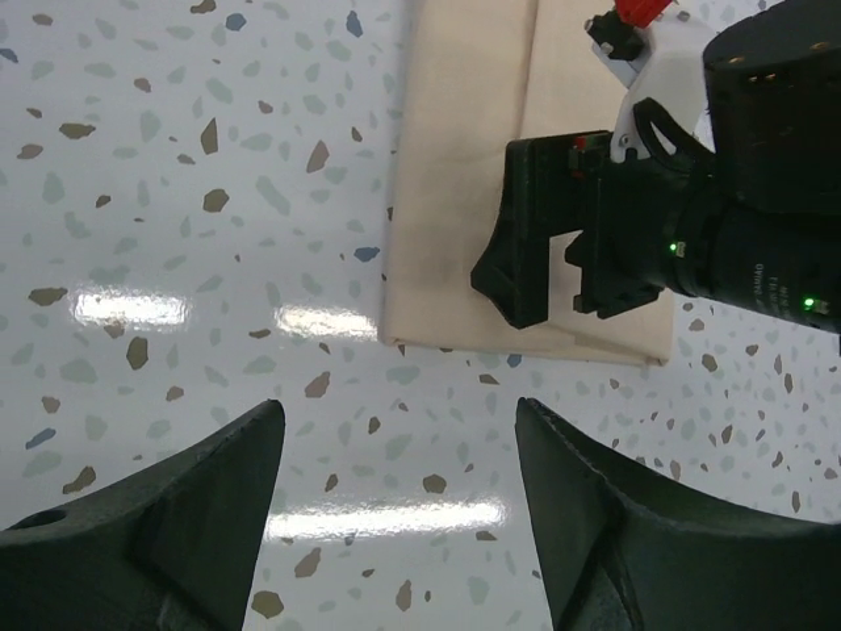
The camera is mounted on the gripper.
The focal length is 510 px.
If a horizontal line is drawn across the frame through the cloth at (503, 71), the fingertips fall below it.
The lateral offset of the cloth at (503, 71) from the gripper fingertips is 7.0 cm to the right.
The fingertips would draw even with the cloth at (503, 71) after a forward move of 33.7 cm.
